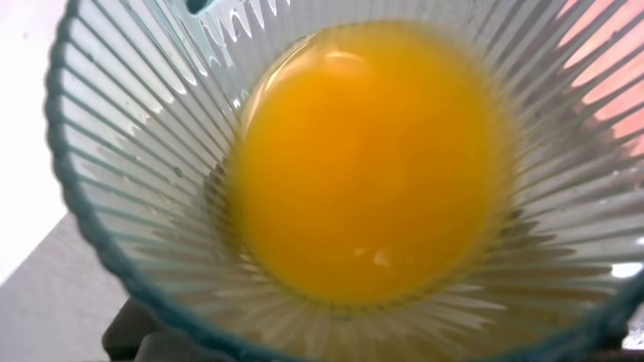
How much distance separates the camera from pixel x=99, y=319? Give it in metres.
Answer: Pixel x=99, y=319 sits about 0.350 m away.
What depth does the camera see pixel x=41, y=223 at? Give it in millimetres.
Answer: Maybe 423 mm.
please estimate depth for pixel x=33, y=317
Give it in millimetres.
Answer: I'd say 415 mm.
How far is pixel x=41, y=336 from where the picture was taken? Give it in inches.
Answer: The depth is 15.7 in.
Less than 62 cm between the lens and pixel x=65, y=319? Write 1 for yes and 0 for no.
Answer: 1
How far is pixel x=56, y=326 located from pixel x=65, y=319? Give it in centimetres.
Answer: About 2.0 cm, straight-line.
